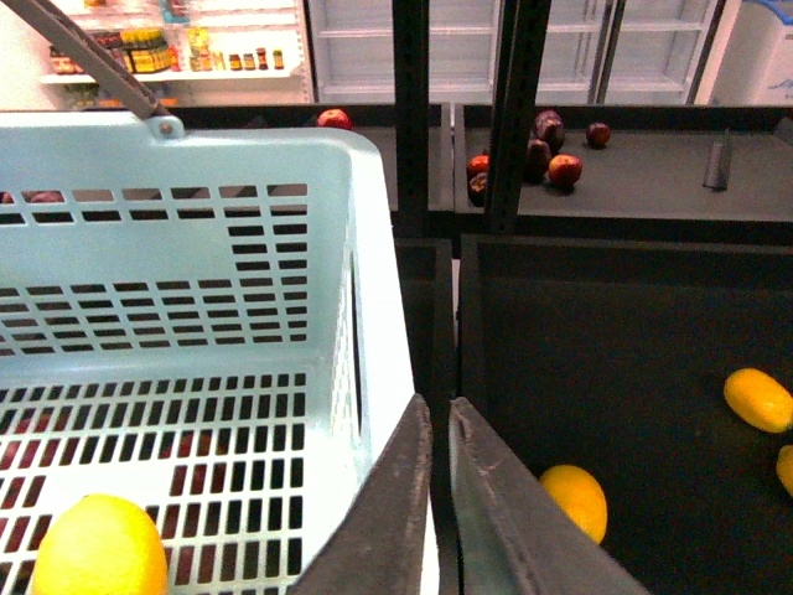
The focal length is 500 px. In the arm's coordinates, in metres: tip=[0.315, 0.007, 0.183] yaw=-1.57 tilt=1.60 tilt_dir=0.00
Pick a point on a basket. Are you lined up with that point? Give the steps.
Basket: at (371, 249)
Spot straight below the gripper: (435, 414)
Error right in the image ~ -0.021 m
Error up in the image ~ 0.139 m
Image right, in the arm's axes = (cos(yaw), sin(yaw)) = (cos(-1.57), sin(-1.57)) = (0.001, -1.000)
Image up, in the arm's axes = (-sin(yaw), cos(yaw)) = (1.000, 0.001)
Move = error right * image right + error up * image up = -0.021 * (0.001, -1.000) + 0.139 * (1.000, 0.001) = (0.139, 0.021) m
Goal = tip + move = (0.315, 0.007) + (0.139, 0.021) = (0.454, 0.028) m
Length of the move = sqrt(0.139**2 + 0.021**2) = 0.141 m
Lined up (within 0.02 m)? 0.141 >= 0.02, so no
